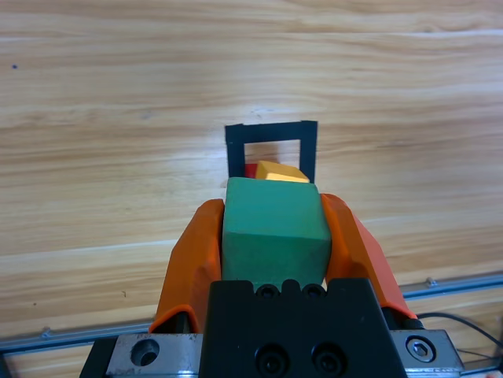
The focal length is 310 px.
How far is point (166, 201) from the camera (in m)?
0.347
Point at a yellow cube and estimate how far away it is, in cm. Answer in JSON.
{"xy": [268, 171], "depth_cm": 27.3}
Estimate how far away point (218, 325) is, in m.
0.069
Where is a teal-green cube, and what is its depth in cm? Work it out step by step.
Location: (277, 240)
Edge pixels: (222, 231), (330, 240)
Span in the image = √((330 - 222)² + (240 - 231)²) = 108 px
Real span ≈ 4.0 cm
Distance from the camera = focal length · real span / span in the image = 310 · 4.0 / 108 = 11.5 cm
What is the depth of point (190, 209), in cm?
35.5
